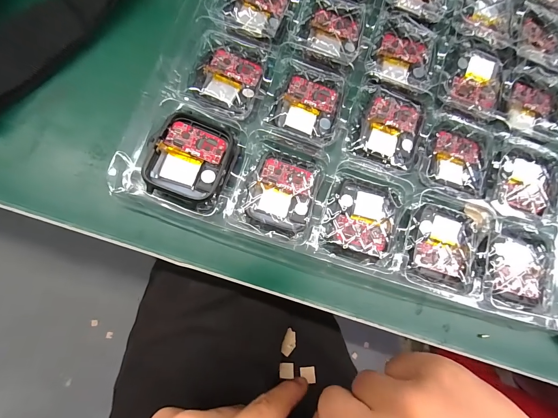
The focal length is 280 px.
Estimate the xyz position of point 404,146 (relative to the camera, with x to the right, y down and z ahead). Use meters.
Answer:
(0.077, -0.038, 0.171)

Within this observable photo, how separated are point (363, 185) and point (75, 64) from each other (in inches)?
7.19

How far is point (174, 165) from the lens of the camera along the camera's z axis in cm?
14.4

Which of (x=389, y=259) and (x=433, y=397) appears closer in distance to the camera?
(x=433, y=397)

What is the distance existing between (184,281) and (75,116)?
140 millimetres

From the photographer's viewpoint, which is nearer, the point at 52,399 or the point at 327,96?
the point at 327,96

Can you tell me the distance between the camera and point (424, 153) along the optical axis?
168mm

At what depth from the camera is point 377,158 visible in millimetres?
163

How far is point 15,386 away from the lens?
69.1 centimetres

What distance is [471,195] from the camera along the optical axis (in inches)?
6.60

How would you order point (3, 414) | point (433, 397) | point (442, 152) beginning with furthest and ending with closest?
point (3, 414) > point (442, 152) > point (433, 397)

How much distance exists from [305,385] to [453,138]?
0.19 meters

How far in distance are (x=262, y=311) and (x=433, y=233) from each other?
0.15 m

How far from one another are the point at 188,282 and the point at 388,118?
0.636ft

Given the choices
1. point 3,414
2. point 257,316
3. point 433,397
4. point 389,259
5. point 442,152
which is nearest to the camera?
point 433,397

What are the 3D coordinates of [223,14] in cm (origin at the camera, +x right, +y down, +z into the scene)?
(-3.3, -11.4, 16.4)

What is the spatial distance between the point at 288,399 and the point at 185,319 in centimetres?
9.9

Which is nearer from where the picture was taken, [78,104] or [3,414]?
[78,104]

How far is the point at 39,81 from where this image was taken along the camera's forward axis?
6.26 inches

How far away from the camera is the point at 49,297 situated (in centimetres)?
76.1

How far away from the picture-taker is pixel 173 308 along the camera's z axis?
0.23m

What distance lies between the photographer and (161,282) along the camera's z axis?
9.75 inches

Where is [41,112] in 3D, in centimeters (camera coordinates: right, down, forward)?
(-13.4, -5.4, 15.8)
